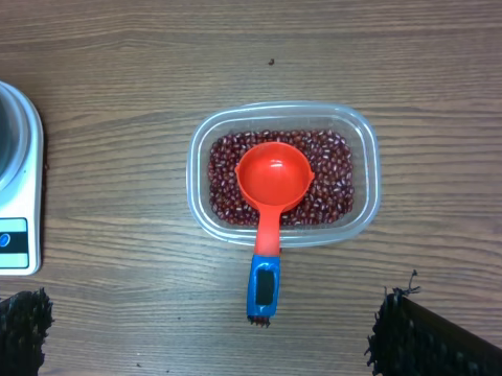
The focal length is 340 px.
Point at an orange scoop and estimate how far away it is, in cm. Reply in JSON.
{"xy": [275, 175], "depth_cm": 31.0}
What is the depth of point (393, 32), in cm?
36.1
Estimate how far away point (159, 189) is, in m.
0.371
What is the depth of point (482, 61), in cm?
34.7
